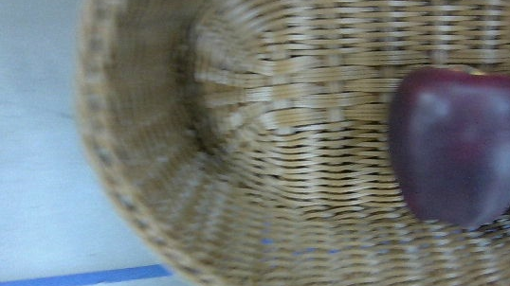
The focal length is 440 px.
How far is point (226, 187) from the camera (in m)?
0.275
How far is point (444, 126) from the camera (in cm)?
22.7
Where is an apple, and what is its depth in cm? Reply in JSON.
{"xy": [464, 128], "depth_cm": 22.4}
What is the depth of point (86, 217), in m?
0.287
